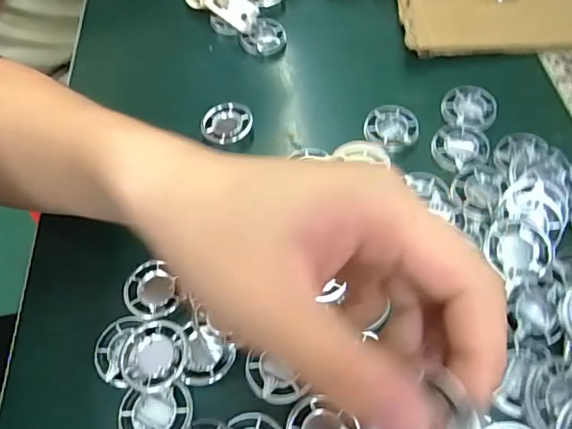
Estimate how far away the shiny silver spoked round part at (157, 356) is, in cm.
27.3
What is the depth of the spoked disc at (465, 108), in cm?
36.8
